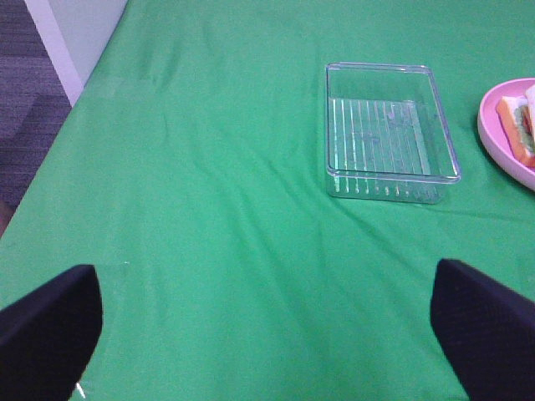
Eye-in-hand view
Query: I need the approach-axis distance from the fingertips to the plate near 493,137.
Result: That'd be 35.6 cm.
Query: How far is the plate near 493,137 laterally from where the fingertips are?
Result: It's 26.5 cm right.
